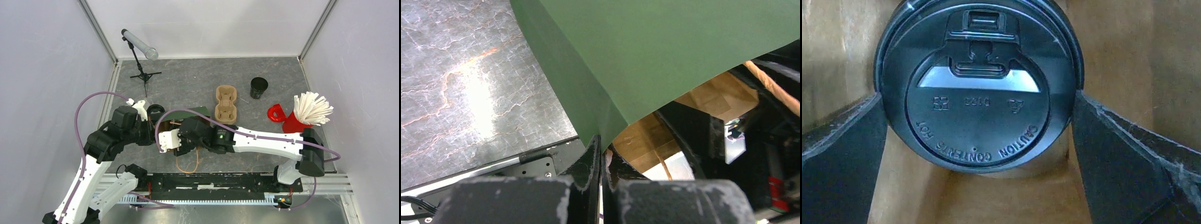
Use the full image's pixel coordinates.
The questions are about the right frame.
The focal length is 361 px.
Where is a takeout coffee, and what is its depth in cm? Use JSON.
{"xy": [979, 85], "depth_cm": 12.7}
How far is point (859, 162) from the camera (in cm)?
11.3
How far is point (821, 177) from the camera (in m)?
0.086
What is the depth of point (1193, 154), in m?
0.086
